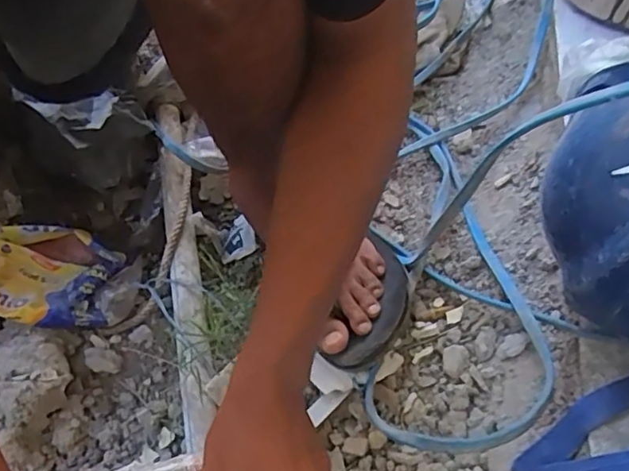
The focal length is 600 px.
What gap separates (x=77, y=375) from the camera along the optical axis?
608mm

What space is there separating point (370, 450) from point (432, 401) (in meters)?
0.069

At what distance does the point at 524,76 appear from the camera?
2.414 feet

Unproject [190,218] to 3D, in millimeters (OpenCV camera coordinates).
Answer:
(-141, -19, 666)

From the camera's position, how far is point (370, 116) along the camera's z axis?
38.2cm

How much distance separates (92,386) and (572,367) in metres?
0.460

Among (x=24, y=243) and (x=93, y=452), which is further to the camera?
(x=24, y=243)

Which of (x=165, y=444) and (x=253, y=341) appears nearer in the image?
(x=253, y=341)

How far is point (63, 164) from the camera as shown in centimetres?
65.4

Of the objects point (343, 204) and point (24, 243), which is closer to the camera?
point (343, 204)

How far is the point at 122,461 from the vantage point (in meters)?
0.571

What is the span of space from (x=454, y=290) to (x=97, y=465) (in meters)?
0.382

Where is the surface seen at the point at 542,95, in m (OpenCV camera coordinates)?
(0.261, -0.161, 0.706)

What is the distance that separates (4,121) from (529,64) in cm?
64.4

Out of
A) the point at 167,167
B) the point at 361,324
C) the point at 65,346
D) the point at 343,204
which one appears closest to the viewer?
the point at 343,204

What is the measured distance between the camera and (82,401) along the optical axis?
23.65 inches

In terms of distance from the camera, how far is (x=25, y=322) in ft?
1.951

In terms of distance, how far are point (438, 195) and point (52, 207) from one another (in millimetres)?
471

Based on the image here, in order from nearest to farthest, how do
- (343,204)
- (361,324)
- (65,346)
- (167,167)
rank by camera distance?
(343,204), (361,324), (65,346), (167,167)

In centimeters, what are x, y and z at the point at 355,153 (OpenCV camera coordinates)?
(2.6, -5.2, 38.5)

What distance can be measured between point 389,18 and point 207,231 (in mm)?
375

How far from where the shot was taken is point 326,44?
1.183 feet

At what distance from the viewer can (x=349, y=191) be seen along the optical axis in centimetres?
38.8
